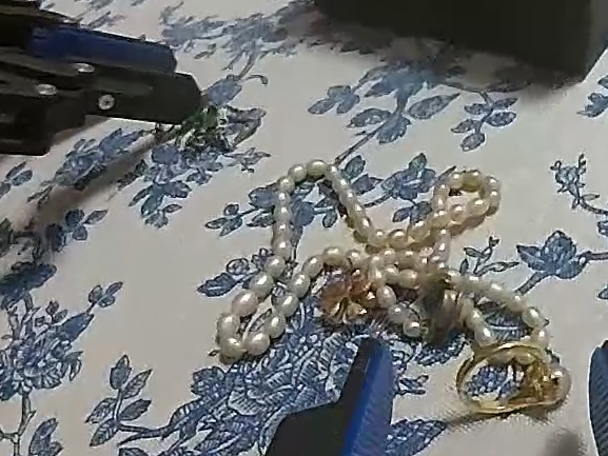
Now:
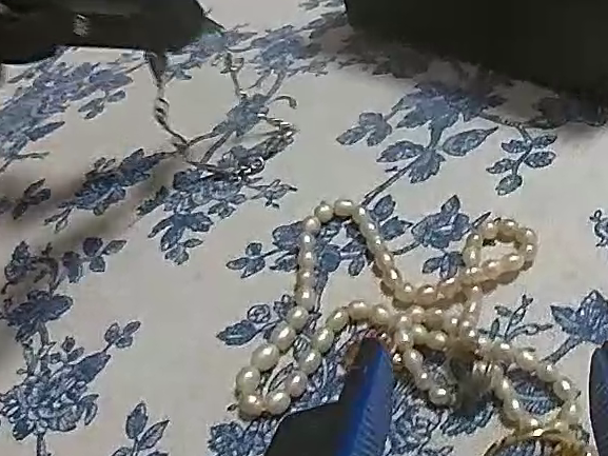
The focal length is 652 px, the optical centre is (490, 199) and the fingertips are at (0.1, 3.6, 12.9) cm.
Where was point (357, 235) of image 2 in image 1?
[329, 192]
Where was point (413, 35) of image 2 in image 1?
[377, 17]
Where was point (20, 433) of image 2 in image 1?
[5, 394]
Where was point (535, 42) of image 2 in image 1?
[493, 18]
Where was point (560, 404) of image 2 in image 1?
[529, 332]
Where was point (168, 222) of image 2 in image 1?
[147, 191]
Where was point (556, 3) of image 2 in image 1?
out of view
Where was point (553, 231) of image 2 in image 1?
[516, 179]
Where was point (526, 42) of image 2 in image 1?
[484, 19]
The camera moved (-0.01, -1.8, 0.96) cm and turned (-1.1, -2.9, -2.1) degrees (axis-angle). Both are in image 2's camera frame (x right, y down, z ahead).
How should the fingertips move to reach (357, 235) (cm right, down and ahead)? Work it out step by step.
Same point in image 1: (329, 192)
Lens distortion: small
With the camera's turn undone = (329, 192) rotated by (1.1, 2.9, 2.1) degrees = (364, 174)
Shift in y = 174 - 235 = -61 px
Pixels from centre = 174 - 199 = -25 px
Depth = (focal length × move down - pixels from centre × move ahead) / shift = (652 × (-1.8) - (-25) × 0.96) / (-61) = (-1173.6 - (-24)) / (-61) = -1149.6 / (-61) = 18.8 cm
Right of the camera = (x - centre x) × depth / focal length = (357 - 490) × 18.8 / 652 = -3.8 cm
Down from the camera = (y - centre y) × depth / focal length = (235 - 199) × 18.8 / 652 = 1.0 cm
From the fingertips = (right, down, depth) - fingertips = (-3.8, 1.0, 18.8) - (0.1, 3.6, 12.9) = (-3.9, -2.6, 5.9) cm
Between the fingers? no
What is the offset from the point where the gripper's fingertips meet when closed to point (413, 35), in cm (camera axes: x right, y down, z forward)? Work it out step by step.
Same point in image 1: (377, 17)
Lens distortion: too large to triangulate
Estimated depth ≈ 25.0 cm
Right of the camera ≈ -3.0 cm
Down from the camera ≈ -6.5 cm
From the fingertips = (right, down, depth) - fingertips = (-3.0, -6.5, 25.0) - (0.1, 3.6, 12.9) = (-3.1, -10.1, 12.1) cm
Between the fingers? no
